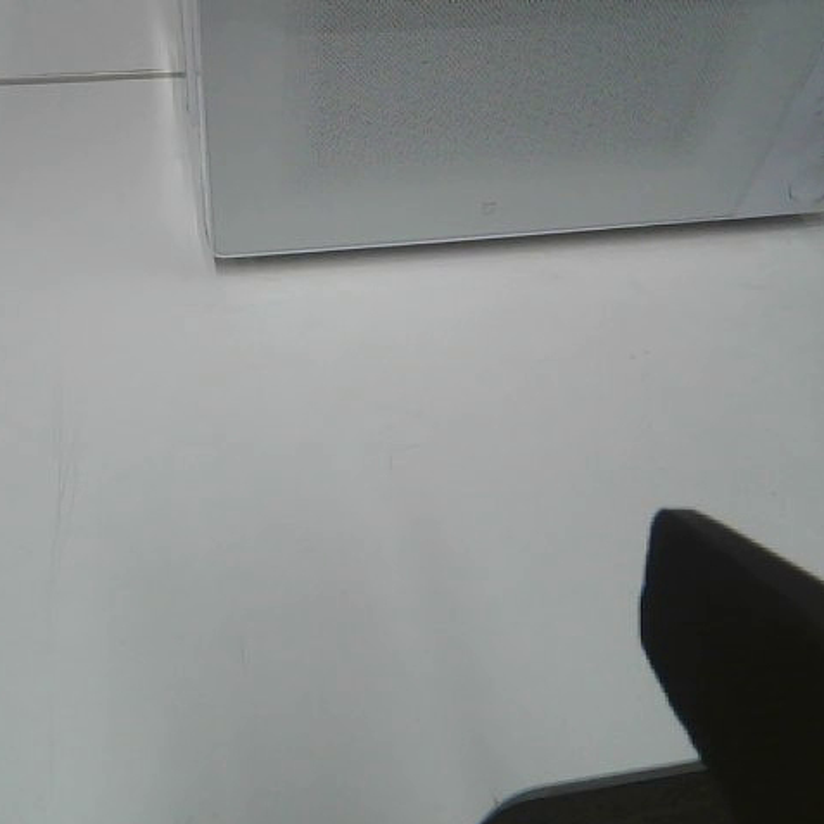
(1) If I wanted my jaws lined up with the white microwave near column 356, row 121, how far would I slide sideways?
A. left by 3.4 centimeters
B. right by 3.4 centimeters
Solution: B
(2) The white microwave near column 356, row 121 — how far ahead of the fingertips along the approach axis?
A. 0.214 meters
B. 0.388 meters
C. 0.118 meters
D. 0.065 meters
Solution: B
